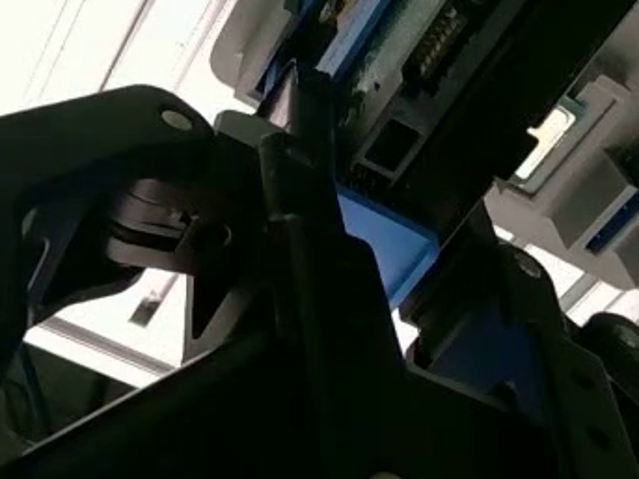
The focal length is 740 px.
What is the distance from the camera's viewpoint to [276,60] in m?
0.23

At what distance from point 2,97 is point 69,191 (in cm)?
21.0

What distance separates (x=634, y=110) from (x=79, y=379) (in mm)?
1293

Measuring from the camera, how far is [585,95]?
25.9 centimetres

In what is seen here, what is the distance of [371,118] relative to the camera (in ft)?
0.43

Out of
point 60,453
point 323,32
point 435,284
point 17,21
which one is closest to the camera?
point 60,453

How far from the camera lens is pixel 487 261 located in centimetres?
12.7

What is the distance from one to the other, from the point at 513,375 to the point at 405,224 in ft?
0.11

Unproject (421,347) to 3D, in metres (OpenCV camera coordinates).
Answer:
(0.018, 0.019, 0.132)

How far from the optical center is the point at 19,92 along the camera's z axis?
27.5 centimetres

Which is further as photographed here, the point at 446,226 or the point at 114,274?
the point at 446,226

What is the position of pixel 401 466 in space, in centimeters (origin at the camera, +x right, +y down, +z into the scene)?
(0.8, 2.2, 7.3)

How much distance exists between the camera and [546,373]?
0.322ft

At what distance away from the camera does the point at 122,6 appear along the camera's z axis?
256 millimetres

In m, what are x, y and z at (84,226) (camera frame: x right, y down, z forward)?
(-0.033, -0.002, 0.105)

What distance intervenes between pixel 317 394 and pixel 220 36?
20.1cm

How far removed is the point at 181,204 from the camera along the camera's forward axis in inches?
4.29

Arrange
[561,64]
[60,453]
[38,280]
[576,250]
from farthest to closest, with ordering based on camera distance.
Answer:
[576,250] → [561,64] → [38,280] → [60,453]

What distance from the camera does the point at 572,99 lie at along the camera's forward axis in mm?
262

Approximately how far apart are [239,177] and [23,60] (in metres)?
0.19

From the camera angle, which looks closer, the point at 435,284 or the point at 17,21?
the point at 435,284

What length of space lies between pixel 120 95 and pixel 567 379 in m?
0.07

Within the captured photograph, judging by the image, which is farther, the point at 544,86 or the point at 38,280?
the point at 544,86
